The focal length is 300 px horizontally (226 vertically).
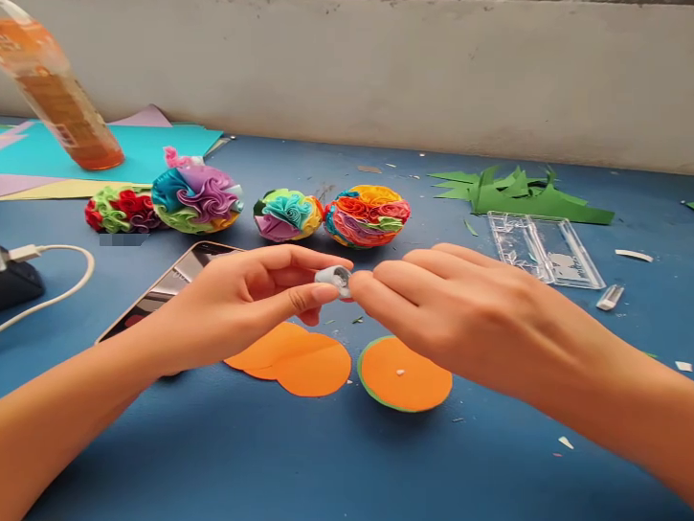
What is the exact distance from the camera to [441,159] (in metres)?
0.503

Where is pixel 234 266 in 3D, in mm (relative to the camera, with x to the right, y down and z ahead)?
(-59, 4, 150)

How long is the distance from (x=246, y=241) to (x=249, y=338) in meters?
0.214

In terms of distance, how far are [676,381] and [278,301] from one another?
6.46 inches

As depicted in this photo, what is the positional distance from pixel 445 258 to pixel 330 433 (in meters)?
0.170

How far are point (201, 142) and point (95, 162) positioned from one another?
158 mm

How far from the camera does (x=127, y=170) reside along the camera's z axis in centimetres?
40.4

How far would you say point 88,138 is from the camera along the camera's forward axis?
1.148 ft

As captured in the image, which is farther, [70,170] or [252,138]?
[252,138]

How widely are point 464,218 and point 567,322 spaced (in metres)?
0.278

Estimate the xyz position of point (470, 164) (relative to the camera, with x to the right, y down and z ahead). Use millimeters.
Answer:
(176, -184, 495)

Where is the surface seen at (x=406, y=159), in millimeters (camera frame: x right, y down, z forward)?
(85, -198, 492)

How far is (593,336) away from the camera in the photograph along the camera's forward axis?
5.13 inches

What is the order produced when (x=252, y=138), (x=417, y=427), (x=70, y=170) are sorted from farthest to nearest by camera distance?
(x=252, y=138) → (x=70, y=170) → (x=417, y=427)

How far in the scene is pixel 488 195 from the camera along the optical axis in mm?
395

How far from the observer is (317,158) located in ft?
1.534

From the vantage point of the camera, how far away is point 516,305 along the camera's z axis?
0.117m

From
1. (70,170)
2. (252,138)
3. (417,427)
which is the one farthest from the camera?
(252,138)

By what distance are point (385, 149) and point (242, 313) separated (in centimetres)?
46.6

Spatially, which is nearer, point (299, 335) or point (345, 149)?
point (299, 335)

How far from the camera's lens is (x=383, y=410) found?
206 mm

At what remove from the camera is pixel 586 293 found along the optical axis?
320 millimetres

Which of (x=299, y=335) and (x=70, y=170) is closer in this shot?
(x=299, y=335)
